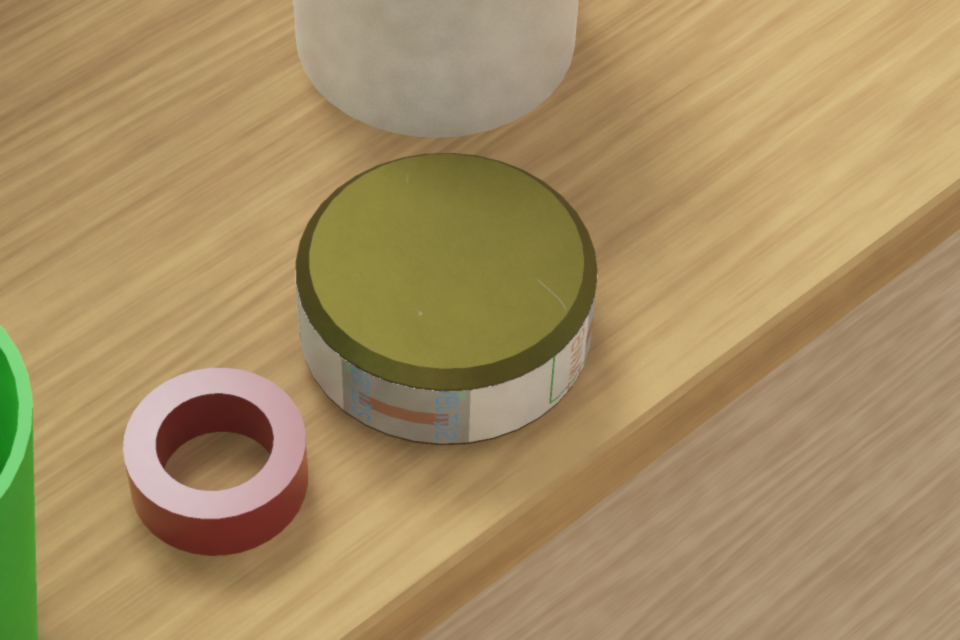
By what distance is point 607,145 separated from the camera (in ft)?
2.258

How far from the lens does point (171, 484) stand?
586mm

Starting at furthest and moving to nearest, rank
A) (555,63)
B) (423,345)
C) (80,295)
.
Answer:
(555,63), (80,295), (423,345)

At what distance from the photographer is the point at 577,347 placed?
61.3cm

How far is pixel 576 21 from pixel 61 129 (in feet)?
0.546

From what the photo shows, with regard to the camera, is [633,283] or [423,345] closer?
[423,345]

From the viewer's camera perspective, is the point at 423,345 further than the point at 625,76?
No

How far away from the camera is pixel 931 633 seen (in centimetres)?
141.8

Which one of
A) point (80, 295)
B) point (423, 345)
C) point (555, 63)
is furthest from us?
point (555, 63)

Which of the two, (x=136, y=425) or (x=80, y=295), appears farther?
(x=80, y=295)

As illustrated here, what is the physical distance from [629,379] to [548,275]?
0.044m

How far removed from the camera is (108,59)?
705 mm

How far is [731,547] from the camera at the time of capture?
4.769 ft

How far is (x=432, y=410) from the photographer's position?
0.600 meters

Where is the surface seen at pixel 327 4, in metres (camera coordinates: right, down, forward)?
(-0.046, -0.095, 0.661)

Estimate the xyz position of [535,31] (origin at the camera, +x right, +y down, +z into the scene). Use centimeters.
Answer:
(1.7, -8.8, 66.7)

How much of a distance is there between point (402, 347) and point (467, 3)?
112 millimetres

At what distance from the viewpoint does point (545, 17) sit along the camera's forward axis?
667 mm

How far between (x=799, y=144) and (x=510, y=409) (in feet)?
0.485

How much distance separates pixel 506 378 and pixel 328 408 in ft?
0.196

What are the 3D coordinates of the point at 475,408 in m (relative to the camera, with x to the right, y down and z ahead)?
(-0.001, 0.024, 0.601)

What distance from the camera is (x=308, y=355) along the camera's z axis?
62.2cm

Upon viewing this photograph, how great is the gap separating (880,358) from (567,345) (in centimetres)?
98.2
